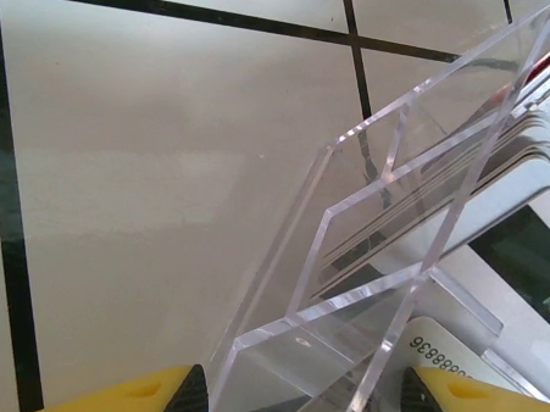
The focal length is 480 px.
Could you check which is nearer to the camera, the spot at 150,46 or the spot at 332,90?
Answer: The spot at 150,46, by the look of it.
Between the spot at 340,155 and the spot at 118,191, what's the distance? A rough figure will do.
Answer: Roughly 7 centimeters.
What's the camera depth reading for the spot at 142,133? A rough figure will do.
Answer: The depth is 11 centimeters.
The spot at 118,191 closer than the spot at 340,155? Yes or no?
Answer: Yes.
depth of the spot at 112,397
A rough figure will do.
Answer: It's roughly 8 centimeters from the lens.
